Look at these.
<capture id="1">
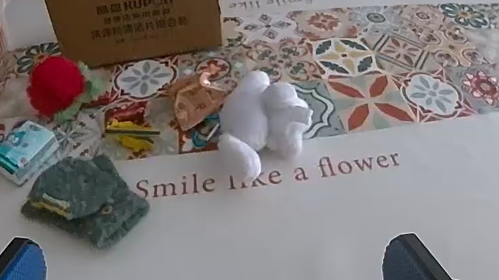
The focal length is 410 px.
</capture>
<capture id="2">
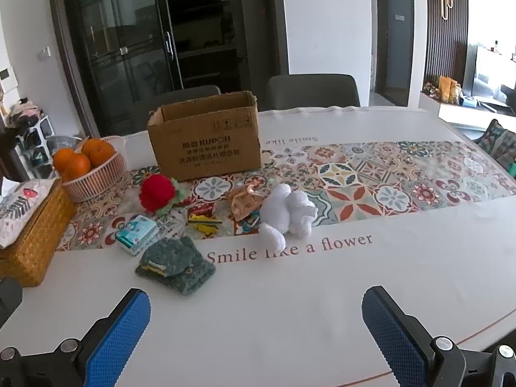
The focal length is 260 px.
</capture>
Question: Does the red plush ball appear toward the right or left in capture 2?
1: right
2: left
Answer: 2

